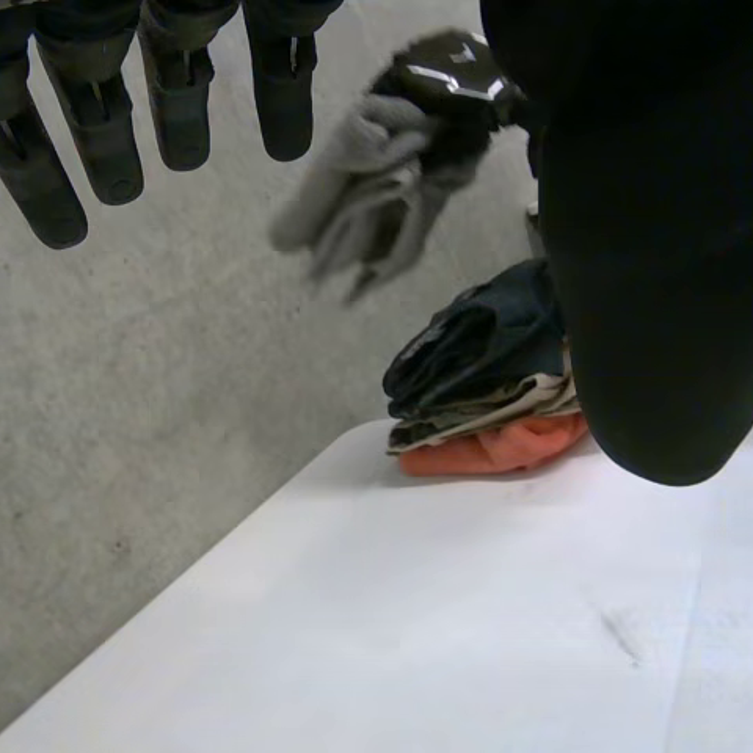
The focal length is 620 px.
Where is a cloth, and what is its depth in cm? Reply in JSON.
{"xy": [524, 446], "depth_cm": 56.8}
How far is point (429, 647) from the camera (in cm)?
43.4
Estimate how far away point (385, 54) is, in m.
1.28
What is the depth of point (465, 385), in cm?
59.2
